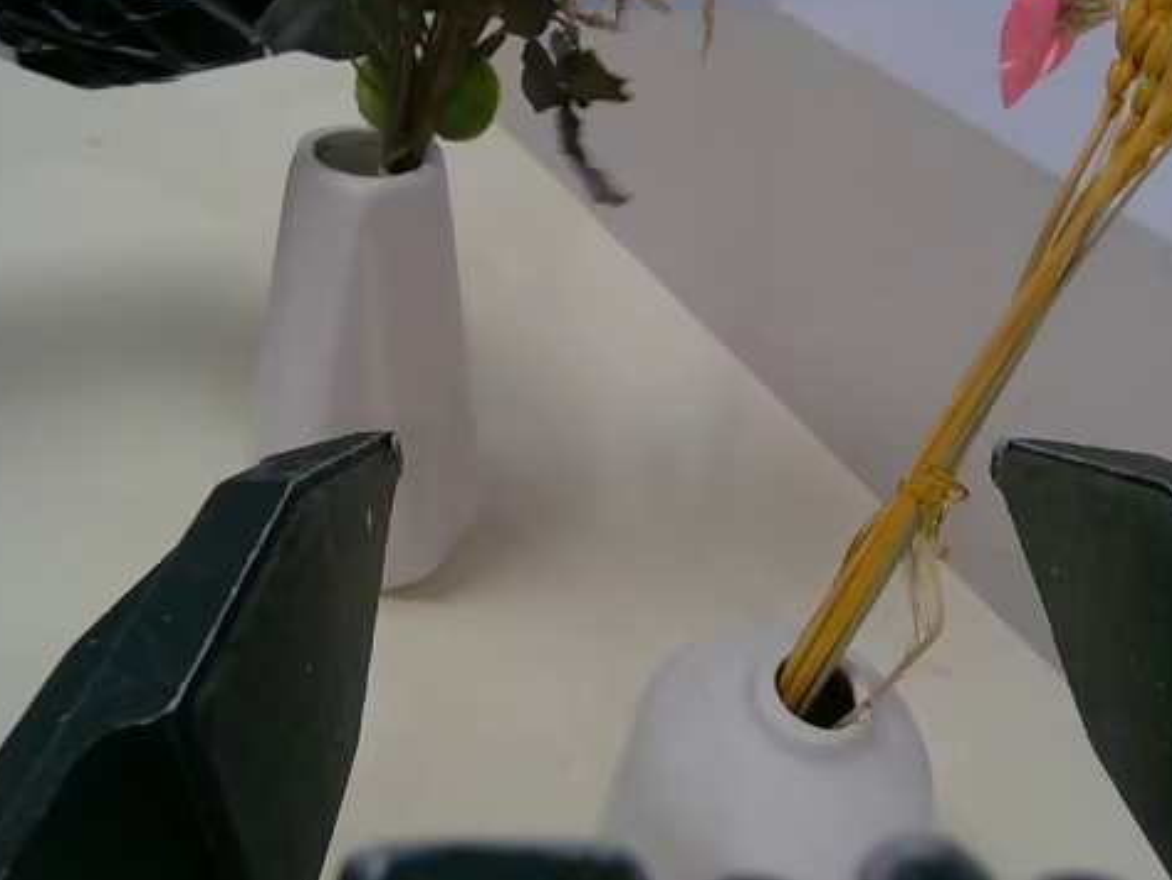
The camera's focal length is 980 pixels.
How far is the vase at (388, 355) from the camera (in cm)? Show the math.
Actual size: about 6.6 cm
Edges: (260, 365), (467, 350)
Apparent size = sqrt((467 - 260)^2 + (365 - 350)^2) = 208 px
Distance from the camera = focal length * actual size / apparent size = 980 * 6.6 / 208 = 31.1 cm
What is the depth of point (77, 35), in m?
0.248
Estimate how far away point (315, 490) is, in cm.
7.8
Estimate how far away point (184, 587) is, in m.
0.065
